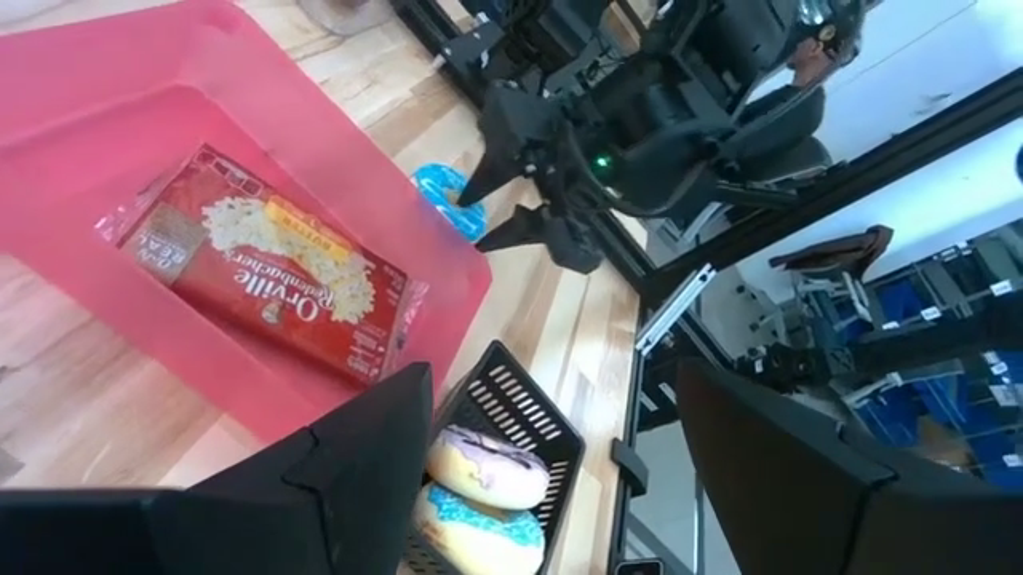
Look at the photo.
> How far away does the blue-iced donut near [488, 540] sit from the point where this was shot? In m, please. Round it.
Around 0.28 metres.
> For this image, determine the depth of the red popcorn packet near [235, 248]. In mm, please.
Close to 303 millimetres.
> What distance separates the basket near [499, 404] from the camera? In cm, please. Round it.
Estimated at 39 centimetres.
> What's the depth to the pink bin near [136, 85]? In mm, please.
It's about 311 millimetres away.
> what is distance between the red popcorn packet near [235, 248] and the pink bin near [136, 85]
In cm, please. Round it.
Best guess: 12 centimetres.
